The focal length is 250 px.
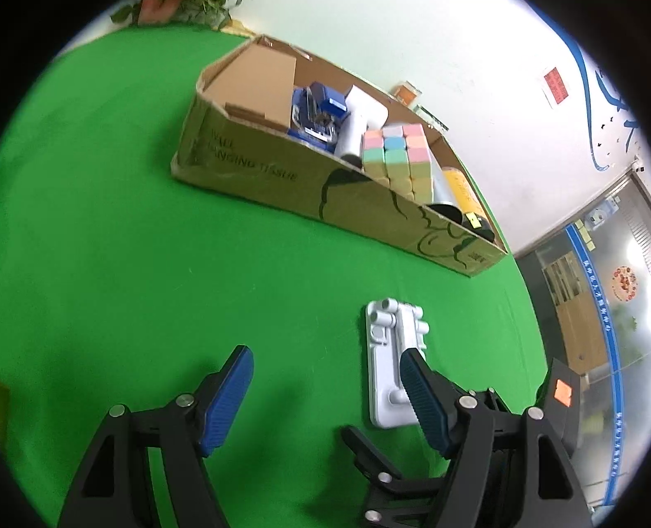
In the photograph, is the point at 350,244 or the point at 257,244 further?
the point at 350,244

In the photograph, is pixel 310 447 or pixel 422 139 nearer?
pixel 310 447

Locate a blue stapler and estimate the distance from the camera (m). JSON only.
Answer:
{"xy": [318, 108], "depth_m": 0.216}

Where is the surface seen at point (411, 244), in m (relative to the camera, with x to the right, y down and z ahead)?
(0.100, -0.024, 0.282)

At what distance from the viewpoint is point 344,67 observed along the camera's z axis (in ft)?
2.494

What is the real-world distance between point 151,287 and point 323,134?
204 mm

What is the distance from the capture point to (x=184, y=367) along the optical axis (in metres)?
0.130

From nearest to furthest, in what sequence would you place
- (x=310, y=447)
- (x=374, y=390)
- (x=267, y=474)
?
(x=267, y=474) < (x=310, y=447) < (x=374, y=390)

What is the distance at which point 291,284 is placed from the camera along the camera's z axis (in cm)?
20.4

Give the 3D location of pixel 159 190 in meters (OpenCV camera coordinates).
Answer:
(-0.141, -0.065, 0.175)

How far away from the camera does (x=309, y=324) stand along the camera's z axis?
19.4 centimetres

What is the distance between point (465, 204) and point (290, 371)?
267mm

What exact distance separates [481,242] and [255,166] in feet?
0.901

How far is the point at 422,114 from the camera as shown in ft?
2.834

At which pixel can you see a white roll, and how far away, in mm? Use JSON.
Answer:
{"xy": [361, 121], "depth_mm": 255}

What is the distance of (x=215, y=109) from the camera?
13.7cm

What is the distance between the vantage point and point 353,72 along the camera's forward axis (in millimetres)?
782

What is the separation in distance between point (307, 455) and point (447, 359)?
19.7 centimetres

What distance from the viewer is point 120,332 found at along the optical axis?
0.114 metres
